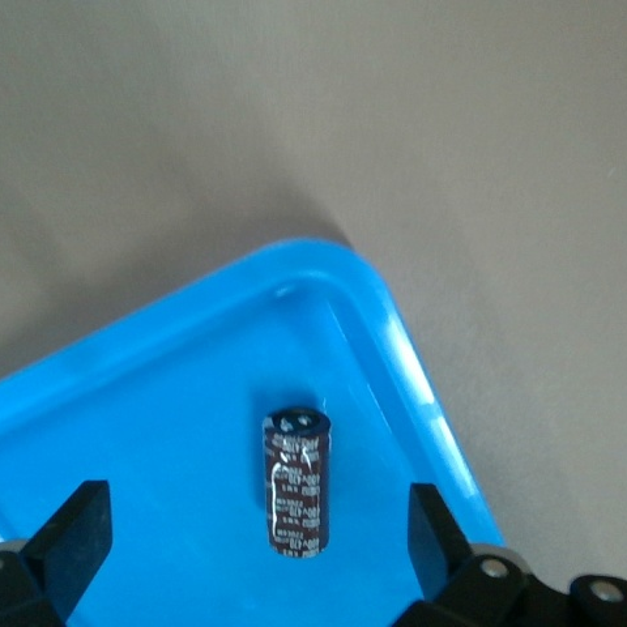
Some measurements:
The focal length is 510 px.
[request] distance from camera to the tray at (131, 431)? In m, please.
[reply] Estimated at 0.238 metres.
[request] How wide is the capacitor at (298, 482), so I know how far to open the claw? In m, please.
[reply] Around 0.026 metres across.
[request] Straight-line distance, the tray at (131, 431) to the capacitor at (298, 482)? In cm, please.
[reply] Somewhere around 8.4 centimetres.
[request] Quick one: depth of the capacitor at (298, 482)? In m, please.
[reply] Depth: 0.214 metres.
